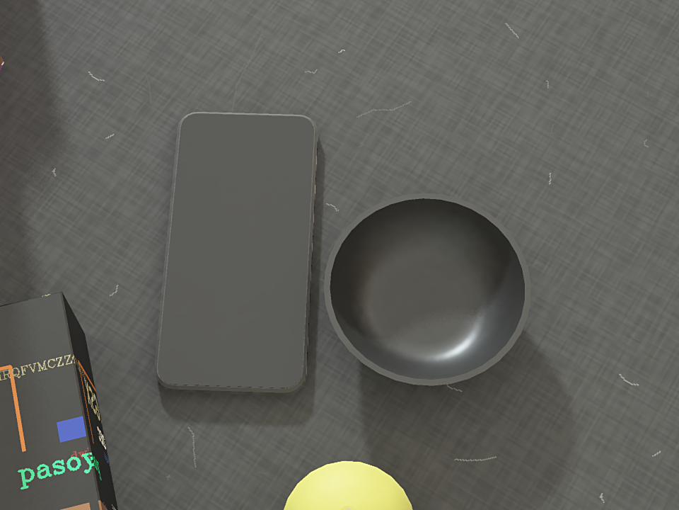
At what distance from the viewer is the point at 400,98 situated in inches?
28.23

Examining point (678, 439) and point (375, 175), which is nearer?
point (678, 439)

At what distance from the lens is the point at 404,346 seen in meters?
0.655

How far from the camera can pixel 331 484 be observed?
0.579 metres

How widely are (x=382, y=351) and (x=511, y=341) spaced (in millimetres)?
65

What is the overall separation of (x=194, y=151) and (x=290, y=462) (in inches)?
6.91

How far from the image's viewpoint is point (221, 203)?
68.3 centimetres

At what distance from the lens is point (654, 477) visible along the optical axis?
2.075 feet

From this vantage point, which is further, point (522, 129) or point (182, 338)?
point (522, 129)

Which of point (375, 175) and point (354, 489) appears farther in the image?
point (375, 175)

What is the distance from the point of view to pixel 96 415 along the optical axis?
0.630 metres

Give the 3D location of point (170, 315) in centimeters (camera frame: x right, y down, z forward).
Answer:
(-8.5, 3.1, 65.8)

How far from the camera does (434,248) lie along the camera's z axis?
67.4 cm

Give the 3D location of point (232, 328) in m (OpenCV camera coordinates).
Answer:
(-0.054, 0.037, 0.655)

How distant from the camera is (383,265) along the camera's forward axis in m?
0.671

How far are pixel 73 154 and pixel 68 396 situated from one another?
167mm

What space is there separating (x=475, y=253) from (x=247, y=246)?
0.384 ft

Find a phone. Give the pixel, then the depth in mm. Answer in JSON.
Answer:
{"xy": [238, 255], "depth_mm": 671}
